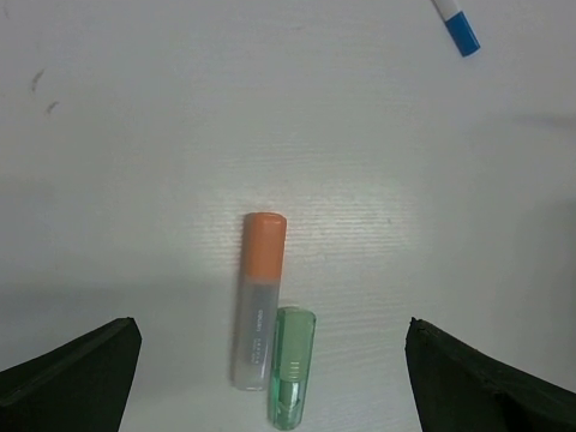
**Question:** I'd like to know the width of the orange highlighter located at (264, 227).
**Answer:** Around 24 millimeters, I'd say.

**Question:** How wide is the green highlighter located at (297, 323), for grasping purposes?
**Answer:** About 25 millimeters, judging by the image.

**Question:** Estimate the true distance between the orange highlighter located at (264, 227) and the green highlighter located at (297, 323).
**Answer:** It comes to 68 millimeters.

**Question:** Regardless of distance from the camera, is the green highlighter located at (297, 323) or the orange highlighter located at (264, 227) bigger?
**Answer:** The orange highlighter.

